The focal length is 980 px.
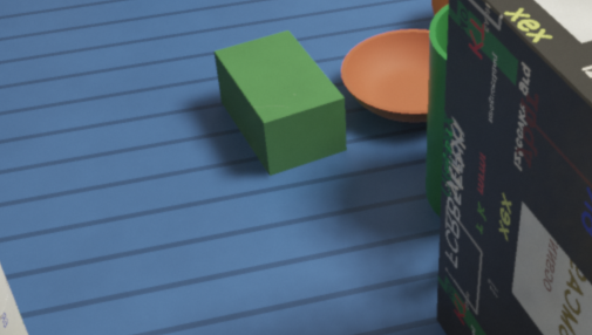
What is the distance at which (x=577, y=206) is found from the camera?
0.325m

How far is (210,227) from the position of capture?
0.568 meters

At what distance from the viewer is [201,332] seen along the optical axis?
509mm

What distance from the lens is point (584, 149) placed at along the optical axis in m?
0.310

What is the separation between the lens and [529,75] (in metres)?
0.333

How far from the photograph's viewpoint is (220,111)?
0.652 metres

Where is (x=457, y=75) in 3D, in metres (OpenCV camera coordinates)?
(0.065, -0.037, 0.391)

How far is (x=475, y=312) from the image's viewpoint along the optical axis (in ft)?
1.462

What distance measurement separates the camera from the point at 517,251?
382 millimetres

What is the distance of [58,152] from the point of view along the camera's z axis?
630 millimetres
